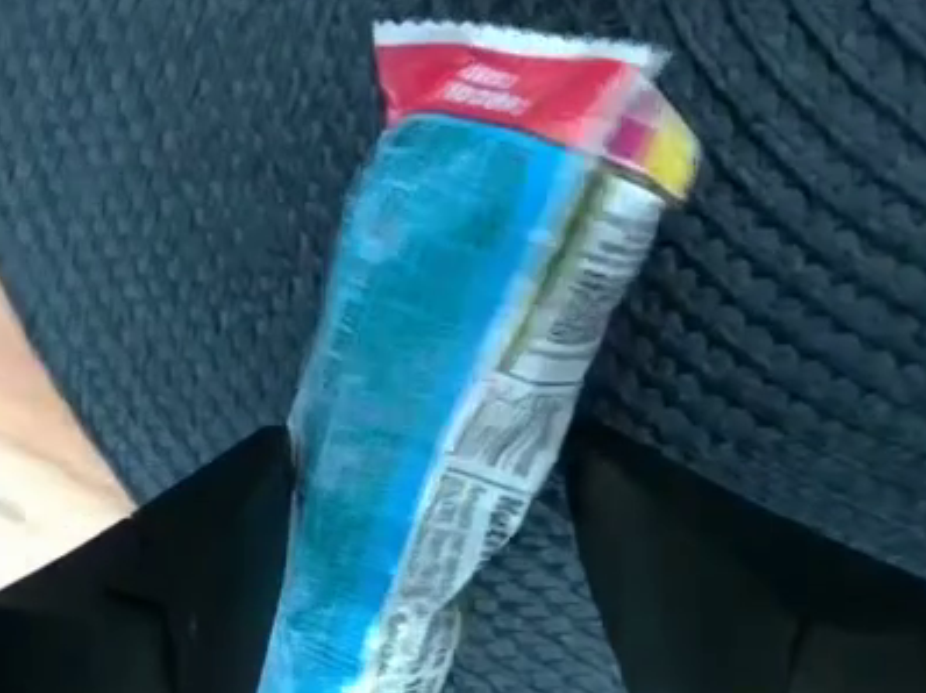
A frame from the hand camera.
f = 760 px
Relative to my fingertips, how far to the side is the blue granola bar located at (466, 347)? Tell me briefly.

Close to 0.1 inches right.

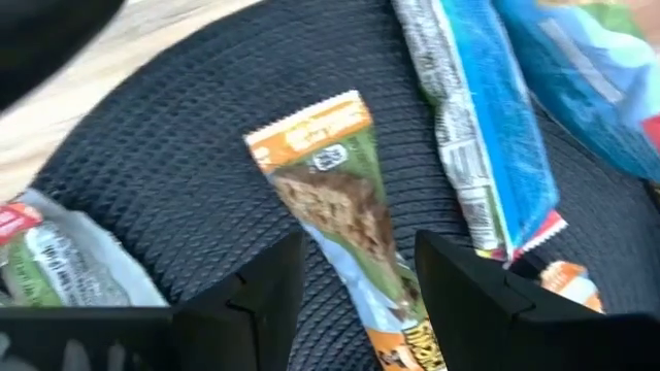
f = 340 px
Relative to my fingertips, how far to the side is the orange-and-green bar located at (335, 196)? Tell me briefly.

Close to 0.4 inches left.

